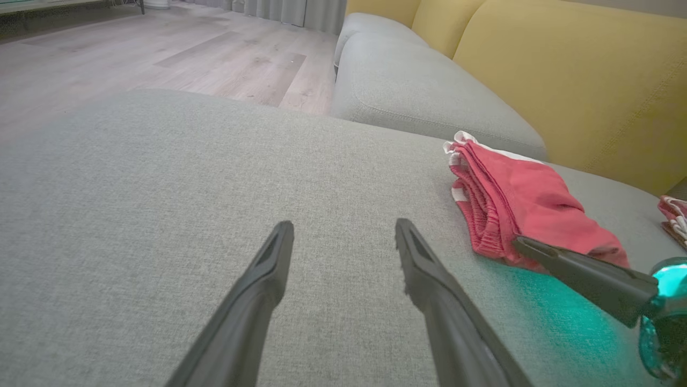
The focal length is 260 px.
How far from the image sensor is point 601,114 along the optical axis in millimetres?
603

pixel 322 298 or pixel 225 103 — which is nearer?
pixel 322 298

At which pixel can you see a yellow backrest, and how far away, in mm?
(563,70), 728 mm

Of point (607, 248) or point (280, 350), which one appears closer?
point (280, 350)

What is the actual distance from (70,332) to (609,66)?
100.9 centimetres

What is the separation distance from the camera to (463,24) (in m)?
1.464

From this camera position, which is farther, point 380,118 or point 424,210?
point 380,118

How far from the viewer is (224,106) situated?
0.373 meters

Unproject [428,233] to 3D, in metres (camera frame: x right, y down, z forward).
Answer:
(0.077, 0.026, 0.240)

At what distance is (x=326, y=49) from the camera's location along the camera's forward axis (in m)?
2.546

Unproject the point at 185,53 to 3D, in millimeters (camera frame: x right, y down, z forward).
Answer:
(-1010, -969, 1639)

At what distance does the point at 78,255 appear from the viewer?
0.552 ft

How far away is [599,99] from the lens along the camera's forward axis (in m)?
0.611

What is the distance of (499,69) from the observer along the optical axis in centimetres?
102.4

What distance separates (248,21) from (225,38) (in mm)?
1022

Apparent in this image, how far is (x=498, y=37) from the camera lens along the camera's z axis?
3.526 feet

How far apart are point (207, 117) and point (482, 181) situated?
0.330 metres

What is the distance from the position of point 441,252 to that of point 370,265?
6.8cm
